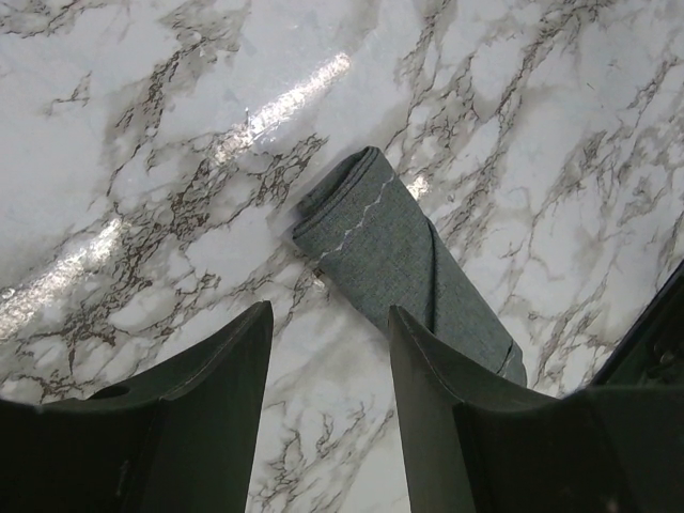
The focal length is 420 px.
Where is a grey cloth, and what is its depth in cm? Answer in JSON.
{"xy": [369, 235], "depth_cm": 29.1}
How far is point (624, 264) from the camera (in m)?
0.456
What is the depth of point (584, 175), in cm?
41.5
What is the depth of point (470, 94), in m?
0.348
